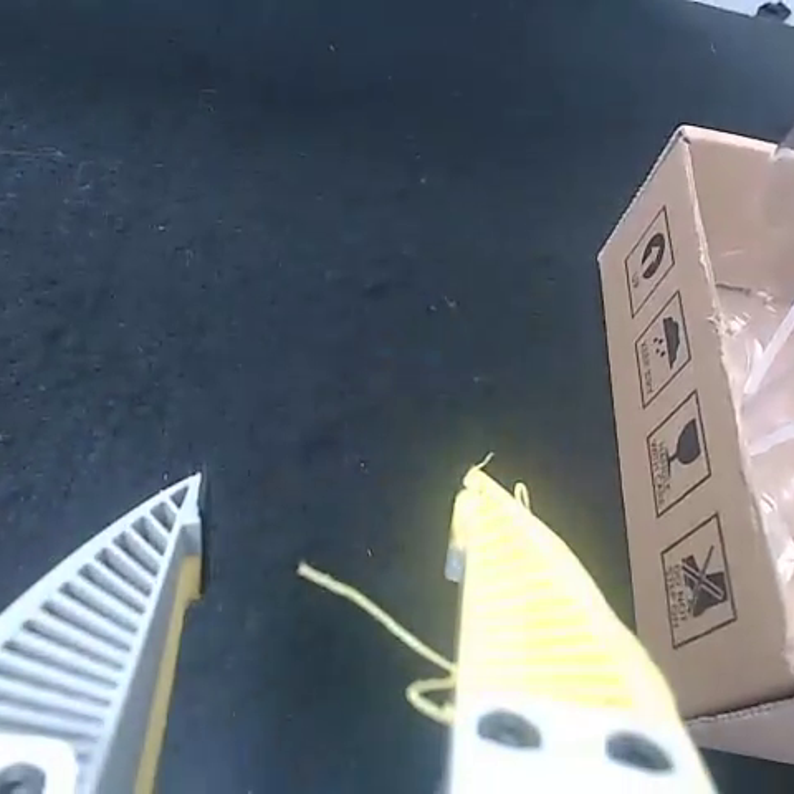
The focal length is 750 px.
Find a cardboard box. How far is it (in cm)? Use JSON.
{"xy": [731, 636], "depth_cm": 14.2}
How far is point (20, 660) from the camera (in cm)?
8.7
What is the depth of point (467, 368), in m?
0.217
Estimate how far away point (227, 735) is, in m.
0.156
